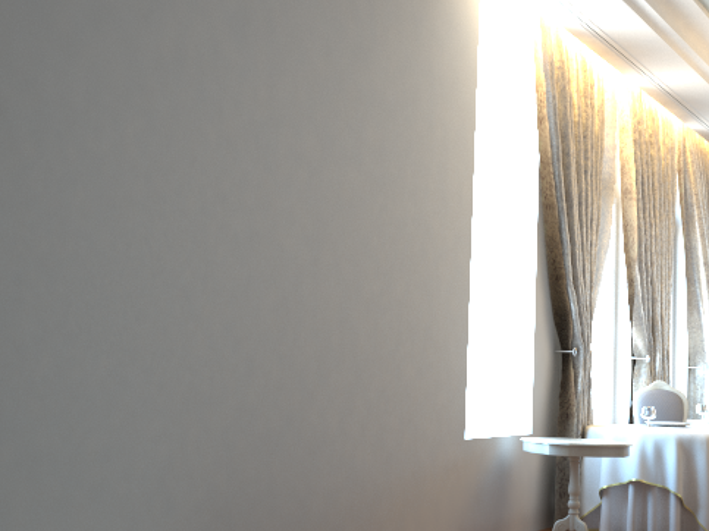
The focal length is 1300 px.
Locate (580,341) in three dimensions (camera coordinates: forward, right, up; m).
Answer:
(10.85, 1.89, -0.63)

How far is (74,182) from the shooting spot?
551 centimetres

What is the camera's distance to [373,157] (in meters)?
7.96

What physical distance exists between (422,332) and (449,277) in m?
0.58

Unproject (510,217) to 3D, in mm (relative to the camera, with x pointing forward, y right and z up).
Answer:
(10674, 1282, 393)

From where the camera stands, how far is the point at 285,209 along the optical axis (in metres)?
7.03

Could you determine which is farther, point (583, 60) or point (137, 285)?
point (583, 60)

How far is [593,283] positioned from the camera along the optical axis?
36.8 ft

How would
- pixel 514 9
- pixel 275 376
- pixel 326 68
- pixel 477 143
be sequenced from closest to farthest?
1. pixel 275 376
2. pixel 326 68
3. pixel 514 9
4. pixel 477 143

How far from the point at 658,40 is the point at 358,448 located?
4.87 meters

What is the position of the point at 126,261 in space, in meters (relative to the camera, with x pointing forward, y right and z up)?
(5.83, -1.00, 0.02)

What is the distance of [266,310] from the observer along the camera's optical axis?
6.87 meters

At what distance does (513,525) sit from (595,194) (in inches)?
120

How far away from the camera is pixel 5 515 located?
17.0ft

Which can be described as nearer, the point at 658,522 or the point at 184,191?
the point at 184,191

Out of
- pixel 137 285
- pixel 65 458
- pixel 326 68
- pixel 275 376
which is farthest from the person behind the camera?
pixel 326 68

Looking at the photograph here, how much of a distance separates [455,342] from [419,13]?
2.29m

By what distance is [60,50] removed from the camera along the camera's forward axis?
5.42 metres

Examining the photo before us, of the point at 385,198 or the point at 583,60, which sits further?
the point at 583,60

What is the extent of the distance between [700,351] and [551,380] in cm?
483

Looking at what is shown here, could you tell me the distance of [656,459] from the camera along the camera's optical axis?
33.6 ft

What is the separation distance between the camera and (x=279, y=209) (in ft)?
22.9

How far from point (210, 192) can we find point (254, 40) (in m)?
0.90
